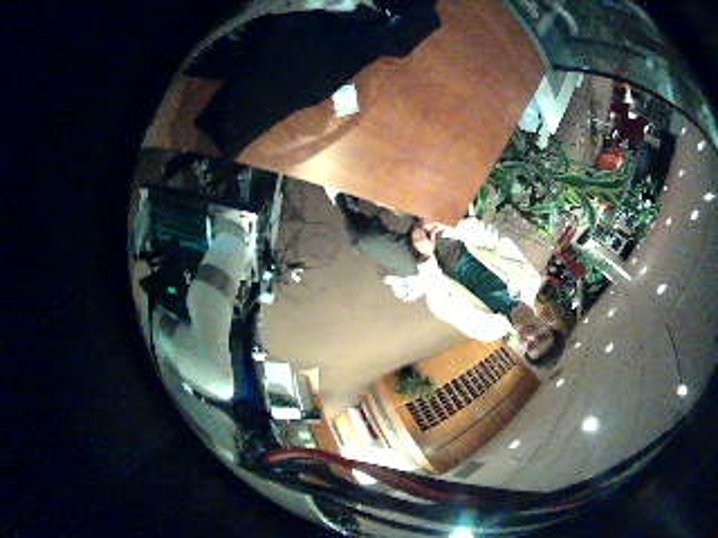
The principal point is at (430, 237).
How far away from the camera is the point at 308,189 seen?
33.18 inches

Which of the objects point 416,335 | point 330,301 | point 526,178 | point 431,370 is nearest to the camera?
point 526,178

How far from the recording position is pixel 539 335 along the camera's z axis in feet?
1.744

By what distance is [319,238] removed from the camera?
103.3cm

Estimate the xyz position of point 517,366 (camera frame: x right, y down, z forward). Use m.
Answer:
(2.708, 4.056, 4.052)

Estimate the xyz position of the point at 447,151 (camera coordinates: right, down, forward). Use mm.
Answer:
(36, -184, 336)

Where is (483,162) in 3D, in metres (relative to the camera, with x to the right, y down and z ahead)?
(0.136, -0.191, 0.399)

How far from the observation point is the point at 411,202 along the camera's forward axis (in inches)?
14.37

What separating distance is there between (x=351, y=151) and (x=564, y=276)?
6090 mm

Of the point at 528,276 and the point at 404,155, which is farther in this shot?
the point at 528,276

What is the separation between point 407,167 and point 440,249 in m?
0.580

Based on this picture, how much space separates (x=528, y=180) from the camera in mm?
820

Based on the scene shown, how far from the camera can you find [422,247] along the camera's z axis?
2.307 ft

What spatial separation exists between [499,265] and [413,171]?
617 millimetres

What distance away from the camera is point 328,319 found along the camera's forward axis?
4.802 ft

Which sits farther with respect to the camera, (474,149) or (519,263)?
(519,263)

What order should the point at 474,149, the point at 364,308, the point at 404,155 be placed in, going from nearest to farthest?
1. the point at 404,155
2. the point at 474,149
3. the point at 364,308

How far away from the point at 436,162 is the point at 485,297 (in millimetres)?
644

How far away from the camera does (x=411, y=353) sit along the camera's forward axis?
10.238 feet

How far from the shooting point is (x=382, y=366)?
2.849 m

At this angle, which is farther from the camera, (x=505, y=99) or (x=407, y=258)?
(x=407, y=258)

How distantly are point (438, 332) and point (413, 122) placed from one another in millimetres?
3621

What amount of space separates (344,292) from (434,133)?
1.527 metres
